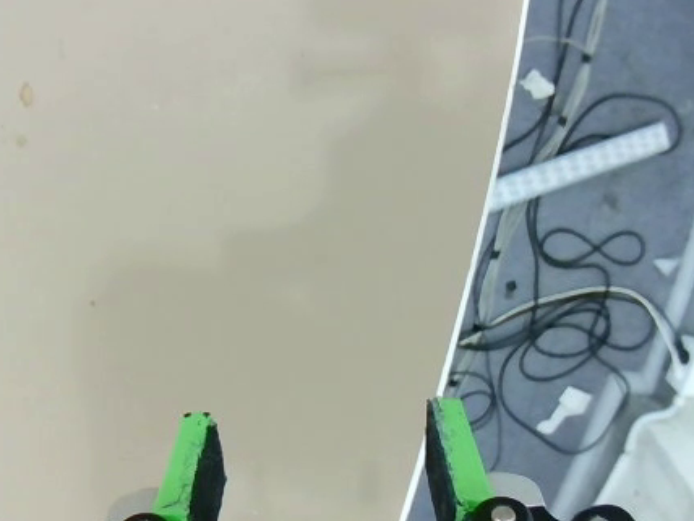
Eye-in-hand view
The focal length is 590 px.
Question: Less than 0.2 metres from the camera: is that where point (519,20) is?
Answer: no

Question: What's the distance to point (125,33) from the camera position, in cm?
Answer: Approximately 23.9 centimetres.

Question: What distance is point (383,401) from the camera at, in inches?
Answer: About 12.7 inches from the camera.

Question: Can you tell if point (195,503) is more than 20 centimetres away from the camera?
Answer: no

